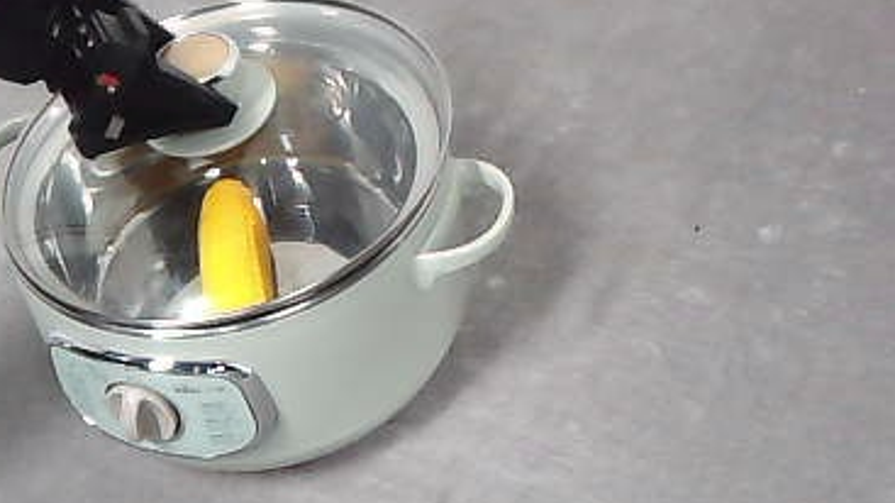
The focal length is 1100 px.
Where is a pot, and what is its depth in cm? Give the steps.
Pixel: (76, 255)
Endpoints: (52, 357), (449, 118)
Span in the image = √((449 - 52)² + (357 - 118)²) = 463 px
Actual span ≈ 23.2 cm
Distance = focal length × actual span / span in the image = 1100 × 23.2 / 463 = 55.1 cm
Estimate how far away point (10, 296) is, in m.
0.725
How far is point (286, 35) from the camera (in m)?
0.598
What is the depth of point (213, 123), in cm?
54.5
